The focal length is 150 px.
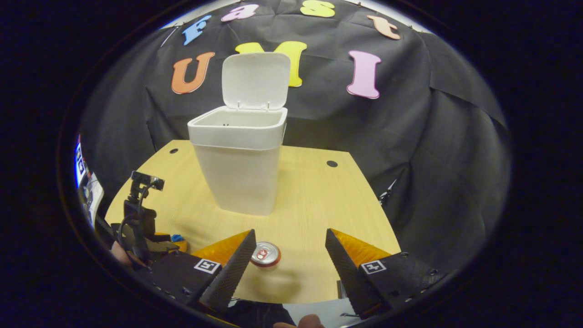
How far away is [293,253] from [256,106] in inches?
17.88

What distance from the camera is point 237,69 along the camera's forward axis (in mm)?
281

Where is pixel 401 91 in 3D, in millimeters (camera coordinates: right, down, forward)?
(544, -440, 466)

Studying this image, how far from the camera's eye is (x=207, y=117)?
0.285 metres

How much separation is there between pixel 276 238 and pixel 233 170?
0.740ft

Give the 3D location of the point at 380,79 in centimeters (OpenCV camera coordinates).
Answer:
(41.7, -47.5, 46.0)

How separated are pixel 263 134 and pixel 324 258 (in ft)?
1.161

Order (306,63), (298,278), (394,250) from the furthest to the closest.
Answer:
(306,63), (394,250), (298,278)

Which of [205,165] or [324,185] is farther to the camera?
[324,185]

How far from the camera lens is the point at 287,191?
497 millimetres

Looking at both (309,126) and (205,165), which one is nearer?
(205,165)

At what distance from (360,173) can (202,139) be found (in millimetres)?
639

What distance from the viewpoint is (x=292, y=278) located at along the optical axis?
0.244m

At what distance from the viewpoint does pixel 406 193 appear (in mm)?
707

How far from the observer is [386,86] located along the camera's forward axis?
475 millimetres

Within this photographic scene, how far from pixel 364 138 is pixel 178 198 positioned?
0.903 metres

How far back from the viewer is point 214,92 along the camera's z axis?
0.568m

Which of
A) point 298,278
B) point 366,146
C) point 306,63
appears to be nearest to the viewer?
point 298,278

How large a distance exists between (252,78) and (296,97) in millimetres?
328

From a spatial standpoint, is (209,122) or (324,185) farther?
(324,185)

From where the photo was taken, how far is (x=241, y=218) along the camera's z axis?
37.8 centimetres

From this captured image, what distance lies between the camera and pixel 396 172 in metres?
0.749

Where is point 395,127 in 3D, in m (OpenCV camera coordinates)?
(0.547, -0.250, 0.602)
